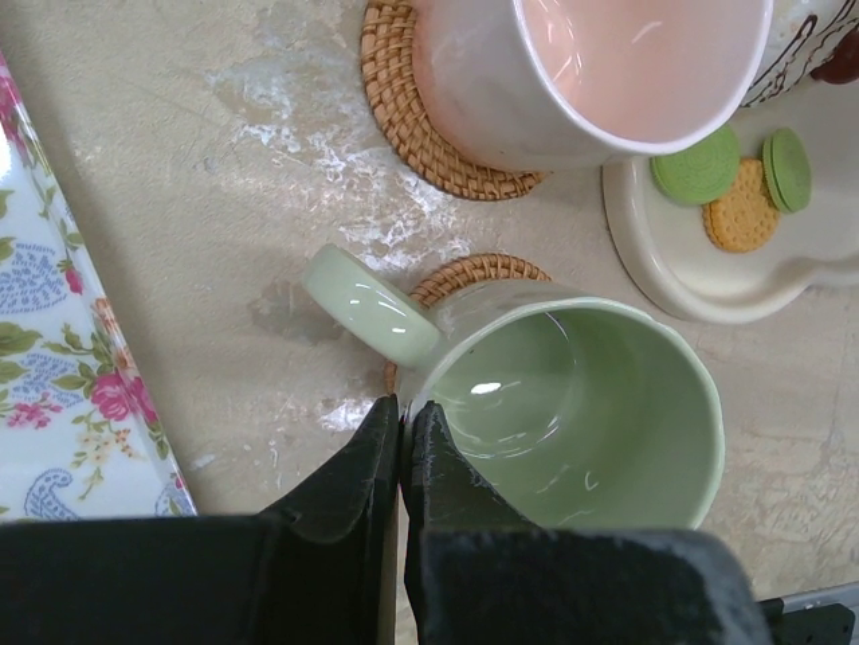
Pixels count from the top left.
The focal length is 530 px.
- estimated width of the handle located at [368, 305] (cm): 1.5
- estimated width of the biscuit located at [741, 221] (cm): 4.0
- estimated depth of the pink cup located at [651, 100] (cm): 17.8
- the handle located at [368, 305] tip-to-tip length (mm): 39
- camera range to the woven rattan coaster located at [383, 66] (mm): 202
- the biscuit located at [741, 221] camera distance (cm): 27.0
